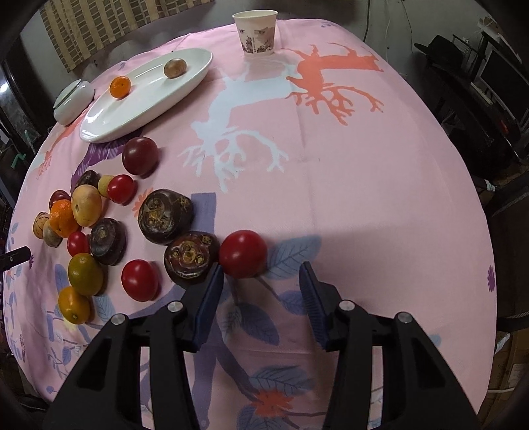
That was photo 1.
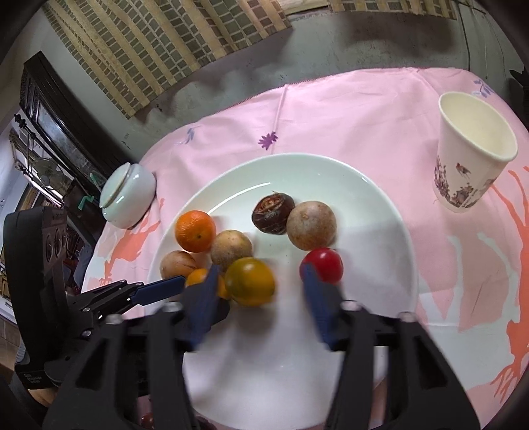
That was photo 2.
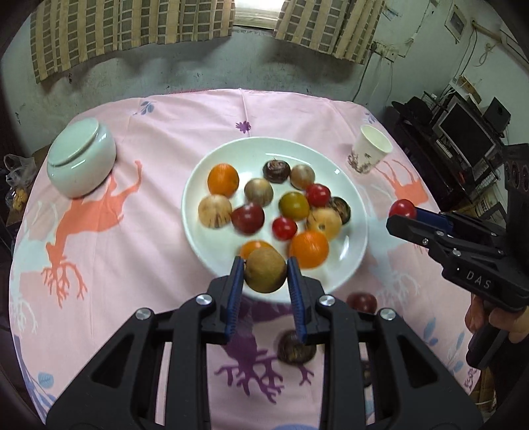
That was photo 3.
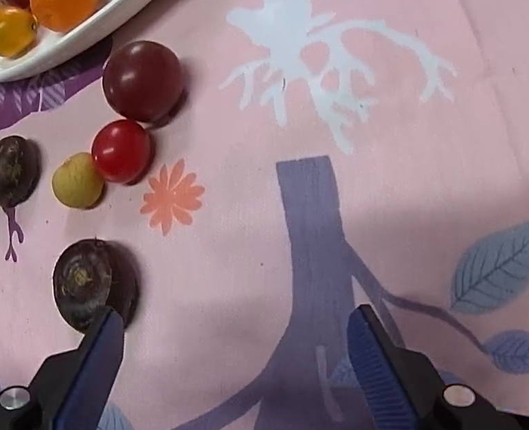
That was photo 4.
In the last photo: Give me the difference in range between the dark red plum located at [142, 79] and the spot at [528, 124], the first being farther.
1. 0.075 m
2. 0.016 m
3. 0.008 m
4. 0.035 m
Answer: 4
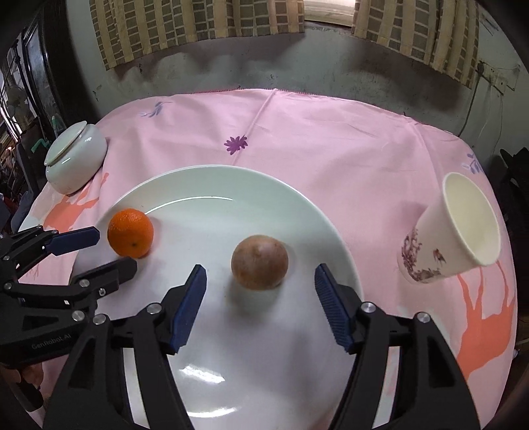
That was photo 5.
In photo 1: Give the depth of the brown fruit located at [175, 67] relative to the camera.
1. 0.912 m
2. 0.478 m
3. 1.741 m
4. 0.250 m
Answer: 4
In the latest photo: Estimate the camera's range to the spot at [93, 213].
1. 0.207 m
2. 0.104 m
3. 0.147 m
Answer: 1
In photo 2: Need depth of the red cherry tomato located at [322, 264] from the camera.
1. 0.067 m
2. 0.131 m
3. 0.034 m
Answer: 2
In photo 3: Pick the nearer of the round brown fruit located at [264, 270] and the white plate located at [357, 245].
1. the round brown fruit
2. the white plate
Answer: 1
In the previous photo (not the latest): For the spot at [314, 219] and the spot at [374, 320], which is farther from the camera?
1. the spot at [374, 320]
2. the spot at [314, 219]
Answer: 2
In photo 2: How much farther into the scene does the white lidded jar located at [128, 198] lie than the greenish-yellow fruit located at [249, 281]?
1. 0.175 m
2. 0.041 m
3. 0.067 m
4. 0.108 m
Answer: 1
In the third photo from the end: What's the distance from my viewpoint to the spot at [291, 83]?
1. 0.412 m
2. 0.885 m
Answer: 2
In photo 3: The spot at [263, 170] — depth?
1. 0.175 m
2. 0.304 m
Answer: 2
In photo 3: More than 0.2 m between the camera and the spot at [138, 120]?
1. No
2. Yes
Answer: 2
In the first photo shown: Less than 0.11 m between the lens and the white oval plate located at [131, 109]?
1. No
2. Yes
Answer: 1
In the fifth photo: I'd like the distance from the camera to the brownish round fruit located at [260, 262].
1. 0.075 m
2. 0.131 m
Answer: 2
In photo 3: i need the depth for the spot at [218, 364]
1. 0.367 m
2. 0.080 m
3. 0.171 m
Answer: 3
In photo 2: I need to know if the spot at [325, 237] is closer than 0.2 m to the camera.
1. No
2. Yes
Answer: 2
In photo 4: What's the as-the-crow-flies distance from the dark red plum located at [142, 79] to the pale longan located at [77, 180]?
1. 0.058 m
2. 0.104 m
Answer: 1
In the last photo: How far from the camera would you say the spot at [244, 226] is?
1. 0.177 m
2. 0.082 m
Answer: 1
